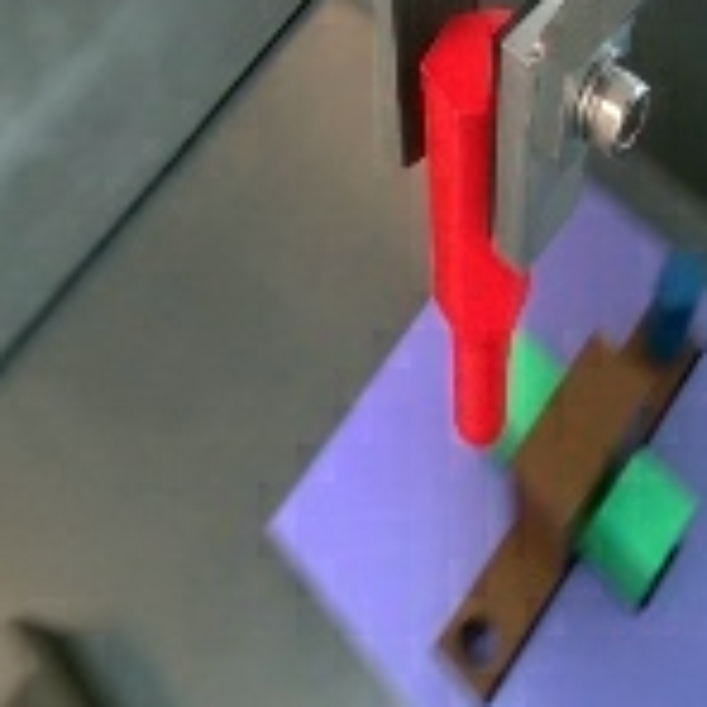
Out of the surface at x=365, y=317 and the surface at x=589, y=604, closest to the camera is the surface at x=589, y=604.
In the comparison between the surface at x=575, y=69 and the surface at x=265, y=680, the closer to the camera is the surface at x=575, y=69.
The photo places the surface at x=451, y=475 at a depth of 0.390 m.
From where the picture was taken, the surface at x=236, y=389 is about 0.494 m away.
A string stretched from the surface at x=575, y=69 to the surface at x=589, y=604 would measure 0.290 m.
The distance between the lens and the surface at x=322, y=623 is 0.436 m.
distance from the surface at x=236, y=389 to the surface at x=265, y=680 is roughly 0.139 m
